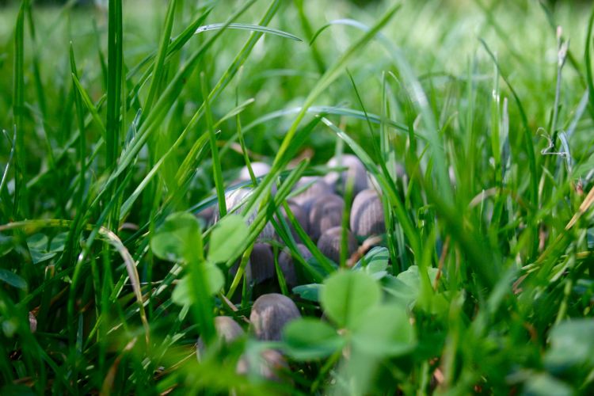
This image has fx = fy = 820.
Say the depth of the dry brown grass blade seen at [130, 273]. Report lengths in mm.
299 mm or so.

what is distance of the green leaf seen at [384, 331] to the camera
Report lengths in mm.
260 mm from the camera.

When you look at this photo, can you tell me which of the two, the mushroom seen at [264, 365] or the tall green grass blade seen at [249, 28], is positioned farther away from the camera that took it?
That would be the tall green grass blade.

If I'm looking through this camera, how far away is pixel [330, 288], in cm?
The camera is 27.2 cm from pixel [330, 288].

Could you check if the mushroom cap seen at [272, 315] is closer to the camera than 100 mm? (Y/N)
N.

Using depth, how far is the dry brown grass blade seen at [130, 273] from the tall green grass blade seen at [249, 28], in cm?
Straight line: 12.5 cm.

